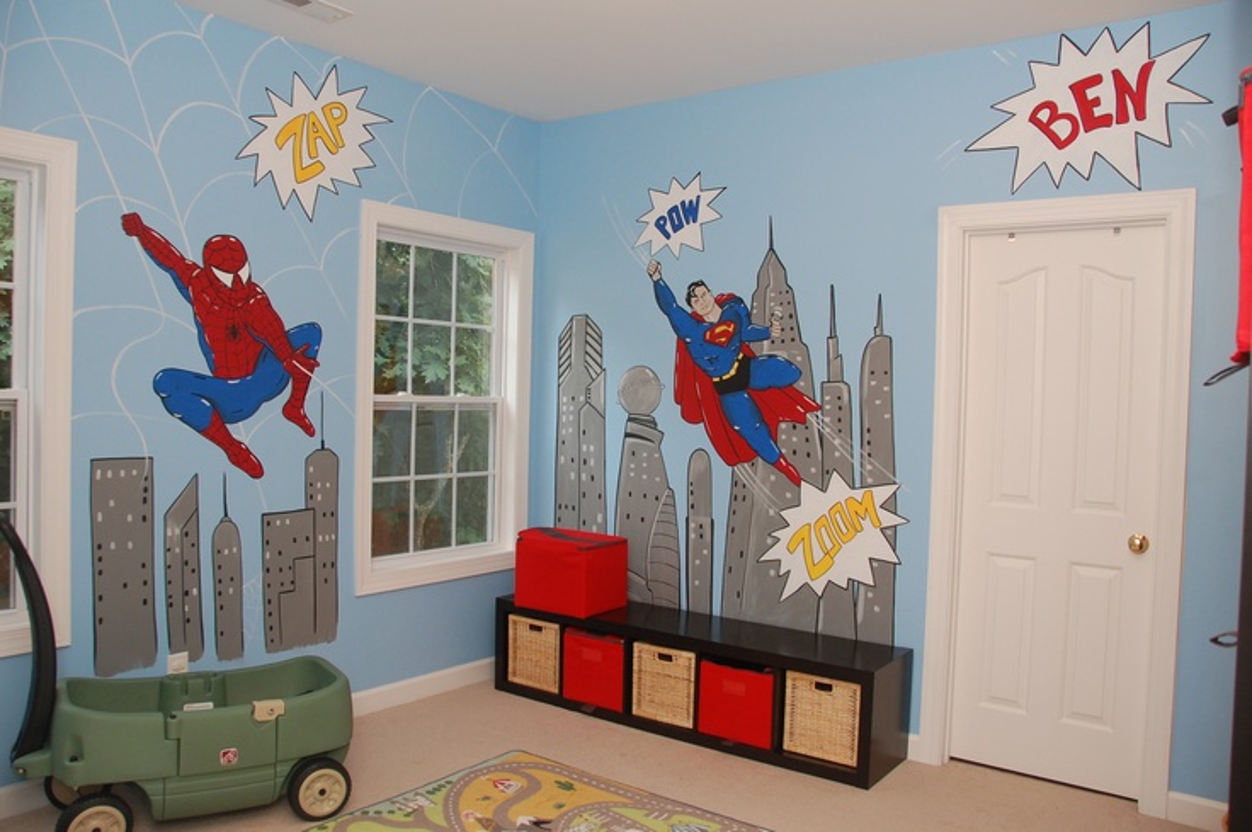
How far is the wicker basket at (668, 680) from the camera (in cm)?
398.8
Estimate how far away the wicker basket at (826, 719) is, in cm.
360.5
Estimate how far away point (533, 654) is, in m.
4.37
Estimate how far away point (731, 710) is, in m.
3.79
